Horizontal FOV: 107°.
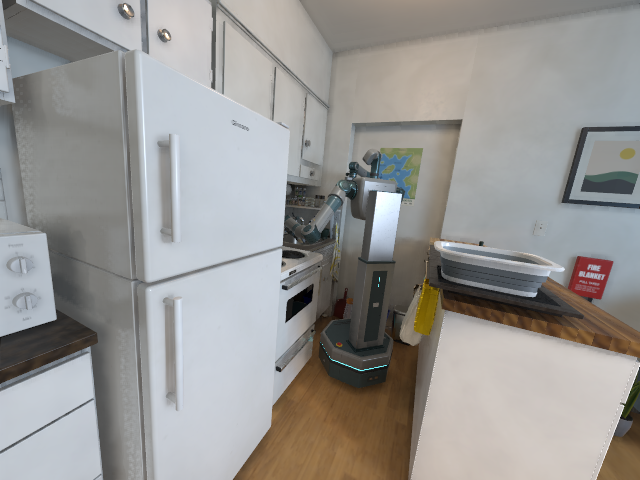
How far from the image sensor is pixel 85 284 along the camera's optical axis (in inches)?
28.95

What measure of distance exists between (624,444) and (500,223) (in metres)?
1.537

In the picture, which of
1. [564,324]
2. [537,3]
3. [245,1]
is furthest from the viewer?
[537,3]

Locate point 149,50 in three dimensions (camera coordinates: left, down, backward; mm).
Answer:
(665, -740, -932)

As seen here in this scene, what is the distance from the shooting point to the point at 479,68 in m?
1.861

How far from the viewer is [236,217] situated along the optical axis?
2.762ft

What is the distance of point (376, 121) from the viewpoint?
2225mm

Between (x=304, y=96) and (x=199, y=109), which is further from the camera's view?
(x=304, y=96)

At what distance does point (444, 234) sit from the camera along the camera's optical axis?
211.4 cm

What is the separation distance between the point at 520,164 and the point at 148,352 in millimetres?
2490

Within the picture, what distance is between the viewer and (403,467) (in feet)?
4.068

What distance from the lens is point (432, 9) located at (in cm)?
168.8

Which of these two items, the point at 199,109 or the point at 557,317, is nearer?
the point at 199,109

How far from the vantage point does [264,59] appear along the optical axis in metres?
1.472

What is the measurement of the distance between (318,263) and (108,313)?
3.896 feet

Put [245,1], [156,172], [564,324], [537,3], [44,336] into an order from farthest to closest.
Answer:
[537,3] > [245,1] > [564,324] > [44,336] > [156,172]

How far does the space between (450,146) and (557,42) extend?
0.868m

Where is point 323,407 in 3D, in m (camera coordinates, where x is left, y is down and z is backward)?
(-0.023, 1.085, -1.546)

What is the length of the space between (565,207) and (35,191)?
2.922m

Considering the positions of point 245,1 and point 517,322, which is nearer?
point 517,322

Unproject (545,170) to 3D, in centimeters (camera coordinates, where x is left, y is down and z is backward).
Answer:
(-168.0, -51.8, -177.9)

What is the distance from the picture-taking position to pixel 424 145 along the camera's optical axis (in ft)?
7.195

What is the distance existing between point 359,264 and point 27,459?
153.8 cm
